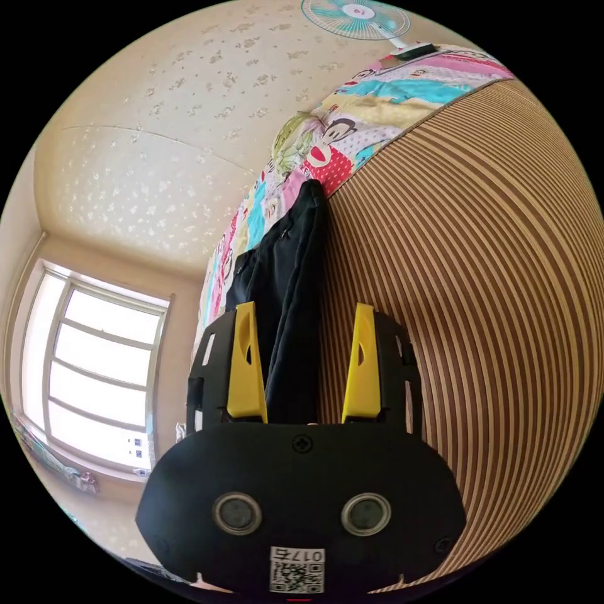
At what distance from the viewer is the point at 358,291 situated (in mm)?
197

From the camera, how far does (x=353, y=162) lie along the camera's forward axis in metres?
0.242

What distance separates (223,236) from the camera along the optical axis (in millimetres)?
1193

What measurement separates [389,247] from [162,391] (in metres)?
1.944

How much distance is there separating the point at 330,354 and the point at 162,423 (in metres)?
1.894

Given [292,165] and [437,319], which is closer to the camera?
[437,319]

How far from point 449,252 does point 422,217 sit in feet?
0.167

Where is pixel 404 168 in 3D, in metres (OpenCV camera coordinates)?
(0.132, -0.182, 0.163)

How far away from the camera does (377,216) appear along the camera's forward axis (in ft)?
0.628

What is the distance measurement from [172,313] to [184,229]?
0.859 metres

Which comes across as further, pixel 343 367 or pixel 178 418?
pixel 178 418

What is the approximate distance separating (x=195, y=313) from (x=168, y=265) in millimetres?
589

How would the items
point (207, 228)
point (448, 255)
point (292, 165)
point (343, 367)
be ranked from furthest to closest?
point (207, 228) → point (292, 165) → point (343, 367) → point (448, 255)

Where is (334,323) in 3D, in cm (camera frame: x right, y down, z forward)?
(3.8, 1.9, 21.4)

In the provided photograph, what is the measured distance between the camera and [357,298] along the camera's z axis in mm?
196

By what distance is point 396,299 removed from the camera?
6.22 inches

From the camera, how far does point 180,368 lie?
1395 mm

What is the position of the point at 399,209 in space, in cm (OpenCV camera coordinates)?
(11.2, -11.5, 16.8)

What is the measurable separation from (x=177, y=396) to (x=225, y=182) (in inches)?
71.03

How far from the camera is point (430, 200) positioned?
5.39 inches

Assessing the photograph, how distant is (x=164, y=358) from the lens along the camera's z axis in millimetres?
1332

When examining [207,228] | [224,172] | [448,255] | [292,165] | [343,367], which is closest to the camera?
[448,255]

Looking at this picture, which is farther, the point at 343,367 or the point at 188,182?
the point at 188,182
